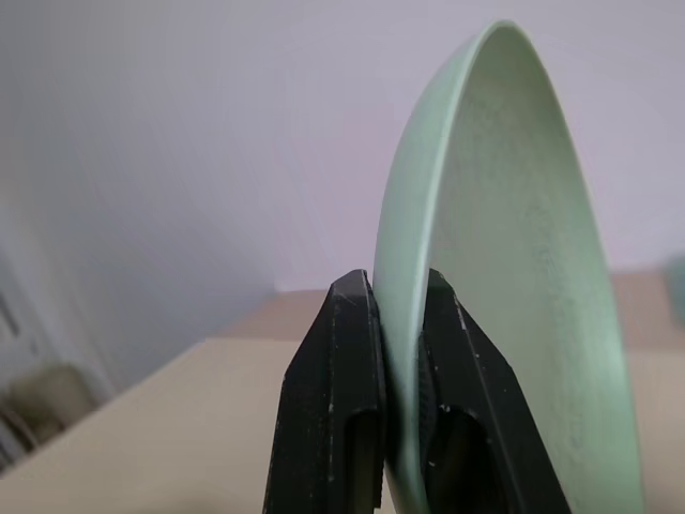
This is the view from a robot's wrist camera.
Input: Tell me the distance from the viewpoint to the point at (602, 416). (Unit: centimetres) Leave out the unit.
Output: 19.0
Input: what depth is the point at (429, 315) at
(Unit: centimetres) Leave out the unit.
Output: 6.9
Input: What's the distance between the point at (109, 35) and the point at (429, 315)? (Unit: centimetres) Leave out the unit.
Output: 101.7
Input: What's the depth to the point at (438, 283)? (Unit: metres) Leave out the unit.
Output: 0.075
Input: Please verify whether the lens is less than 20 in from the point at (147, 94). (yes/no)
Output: No
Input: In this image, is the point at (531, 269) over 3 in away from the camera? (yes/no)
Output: Yes
